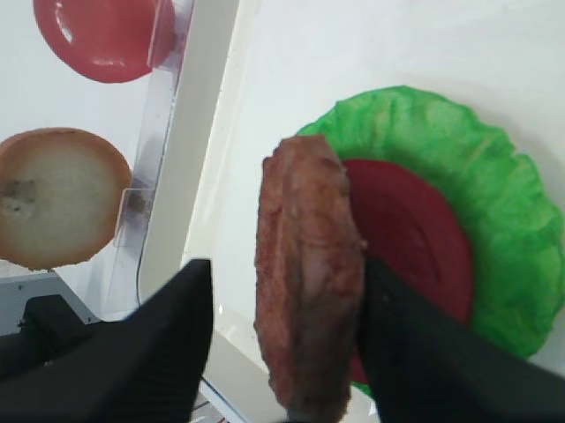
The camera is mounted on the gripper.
If I'm looking through this camera, how far away is the spot at x=381, y=208?
Answer:
About 15.3 cm
Estimate the camera's range to the spot at x=86, y=318.
Answer:
About 40.2 cm
Report the depth value at the spot at x=448, y=367.
Answer:
About 6.7 cm
farther from camera: the spot at x=179, y=346 than the spot at x=422, y=135?
Answer:
No
Is the spot at x=513, y=342 less than 5.7 cm from the camera?
Answer:
No
How far is the spot at x=485, y=241 from me, looking through this camera?
Answer:
About 14.0 cm
Can you measure the spot at x=86, y=318 to the spot at x=179, y=346?
Answer:
About 36.1 cm
